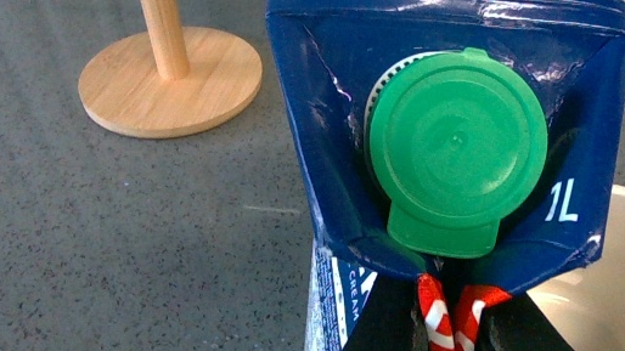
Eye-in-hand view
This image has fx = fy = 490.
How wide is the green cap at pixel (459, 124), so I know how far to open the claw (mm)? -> Approximately 28 mm.
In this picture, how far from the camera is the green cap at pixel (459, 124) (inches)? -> The camera is 3.1 in from the green cap at pixel (459, 124).
